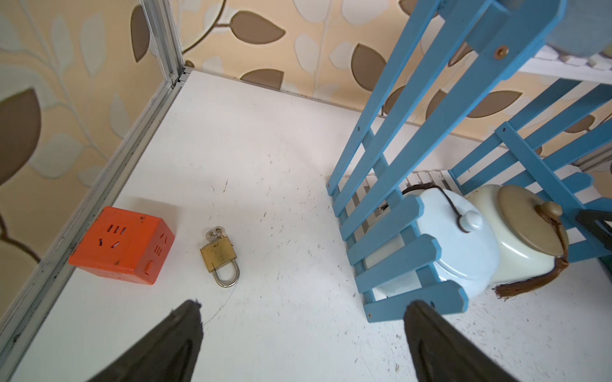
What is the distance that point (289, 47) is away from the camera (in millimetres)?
452

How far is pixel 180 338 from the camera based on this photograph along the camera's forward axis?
0.081 metres

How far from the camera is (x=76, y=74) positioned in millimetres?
278

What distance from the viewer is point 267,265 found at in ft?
0.962

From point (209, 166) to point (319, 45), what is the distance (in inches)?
12.77

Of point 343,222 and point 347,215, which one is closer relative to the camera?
point 343,222

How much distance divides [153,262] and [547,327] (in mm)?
589

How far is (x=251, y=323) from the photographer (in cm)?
25.6

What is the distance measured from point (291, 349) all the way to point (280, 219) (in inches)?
6.18

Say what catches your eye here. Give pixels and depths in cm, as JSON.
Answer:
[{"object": "table", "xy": [265, 132], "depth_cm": 41.8}, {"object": "orange socket cube", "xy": [123, 244], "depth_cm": 21.5}]

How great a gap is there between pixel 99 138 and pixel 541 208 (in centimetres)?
62.8

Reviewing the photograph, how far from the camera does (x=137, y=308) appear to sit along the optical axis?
0.784 ft

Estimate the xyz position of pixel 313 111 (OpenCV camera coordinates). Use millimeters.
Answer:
(19, -167, 485)

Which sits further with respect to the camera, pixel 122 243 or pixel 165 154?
pixel 165 154

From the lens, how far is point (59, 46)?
0.254 meters

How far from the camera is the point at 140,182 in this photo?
1.019ft

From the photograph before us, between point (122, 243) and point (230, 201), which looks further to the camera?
point (230, 201)

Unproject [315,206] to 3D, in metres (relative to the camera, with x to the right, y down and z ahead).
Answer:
(0.016, 0.027, 0.358)
